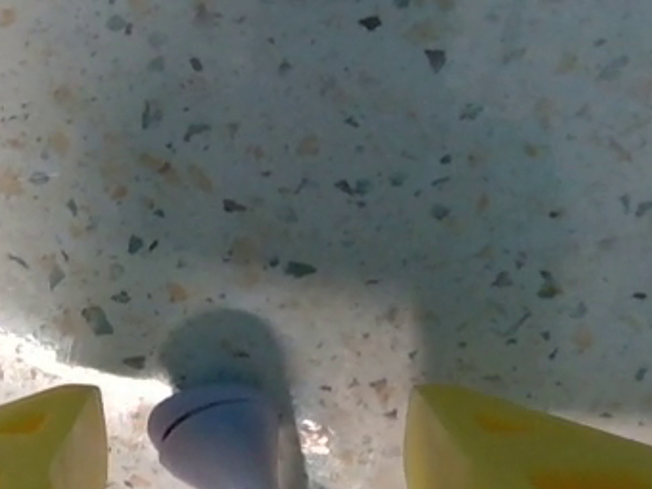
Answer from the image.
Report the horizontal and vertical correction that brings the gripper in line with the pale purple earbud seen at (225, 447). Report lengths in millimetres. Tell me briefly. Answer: Go 3 millimeters to the left and 1 millimeter down.
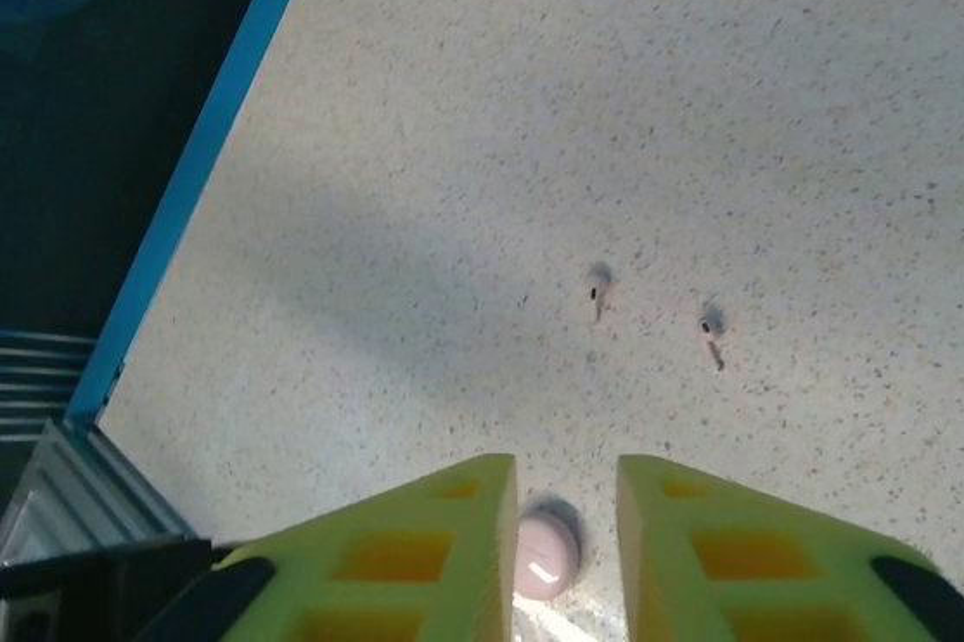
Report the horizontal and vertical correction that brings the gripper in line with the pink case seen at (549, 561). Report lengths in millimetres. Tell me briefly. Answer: Go 7 millimeters to the left and 291 millimeters down.
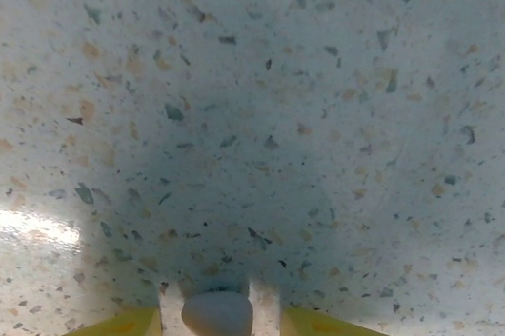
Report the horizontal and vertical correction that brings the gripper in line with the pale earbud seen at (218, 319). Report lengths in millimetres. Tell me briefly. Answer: Go 0 millimeters to the left and 6 millimeters up.
